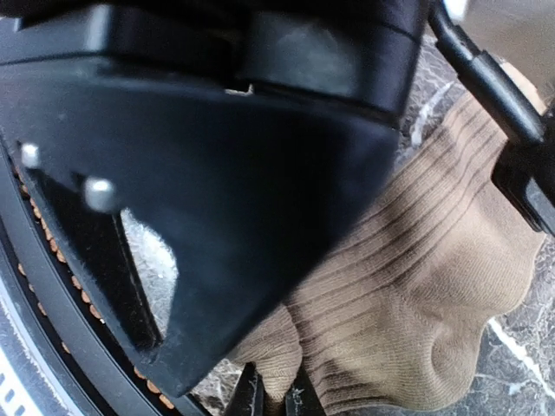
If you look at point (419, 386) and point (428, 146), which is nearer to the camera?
point (419, 386)

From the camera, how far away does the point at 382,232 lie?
109 mm

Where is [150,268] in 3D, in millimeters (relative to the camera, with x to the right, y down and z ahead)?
(-47, 24, 110)

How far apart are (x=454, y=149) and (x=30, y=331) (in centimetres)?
21.7

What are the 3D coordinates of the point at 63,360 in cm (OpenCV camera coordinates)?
(-9.7, 7.2, 10.4)

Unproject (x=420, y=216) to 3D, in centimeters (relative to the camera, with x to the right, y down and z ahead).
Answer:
(5.9, 0.3, 10.6)

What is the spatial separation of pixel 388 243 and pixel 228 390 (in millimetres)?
84

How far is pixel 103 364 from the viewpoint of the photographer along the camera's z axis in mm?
102

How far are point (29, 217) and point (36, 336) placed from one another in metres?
0.059

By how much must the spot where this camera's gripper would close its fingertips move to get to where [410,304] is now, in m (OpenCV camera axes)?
(0.054, -0.015, 0.008)

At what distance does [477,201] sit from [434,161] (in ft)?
0.084

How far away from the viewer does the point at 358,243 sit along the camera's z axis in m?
0.110

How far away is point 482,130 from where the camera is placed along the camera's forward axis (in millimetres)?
111

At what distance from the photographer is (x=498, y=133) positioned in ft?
0.362

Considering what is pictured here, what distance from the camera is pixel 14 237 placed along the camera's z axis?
0.362 feet

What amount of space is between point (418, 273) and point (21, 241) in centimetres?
18.0

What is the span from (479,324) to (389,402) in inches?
1.93

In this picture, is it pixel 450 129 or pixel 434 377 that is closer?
pixel 434 377

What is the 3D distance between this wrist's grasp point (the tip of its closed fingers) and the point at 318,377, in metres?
0.023

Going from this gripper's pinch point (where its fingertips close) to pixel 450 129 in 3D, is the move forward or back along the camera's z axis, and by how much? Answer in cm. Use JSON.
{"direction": "forward", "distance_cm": 1.9}

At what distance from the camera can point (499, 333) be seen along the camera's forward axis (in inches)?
3.80

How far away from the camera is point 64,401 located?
0.100m

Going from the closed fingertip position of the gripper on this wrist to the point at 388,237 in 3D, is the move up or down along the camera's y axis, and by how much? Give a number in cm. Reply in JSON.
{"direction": "up", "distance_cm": 4.0}

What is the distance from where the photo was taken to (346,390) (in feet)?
0.323
